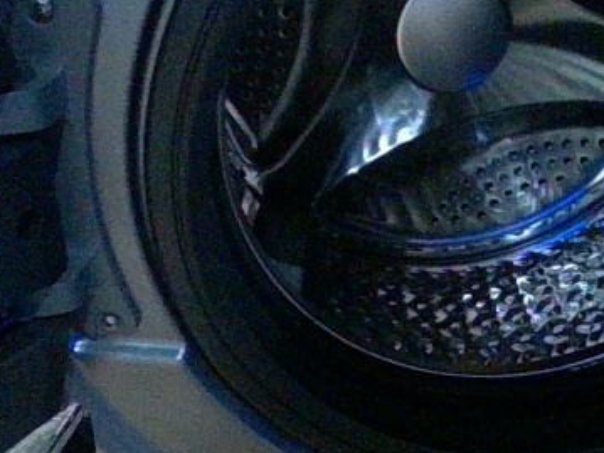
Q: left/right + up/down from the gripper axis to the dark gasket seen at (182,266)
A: left: 65 millimetres and down: 78 millimetres
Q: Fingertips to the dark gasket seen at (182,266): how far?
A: 235 millimetres
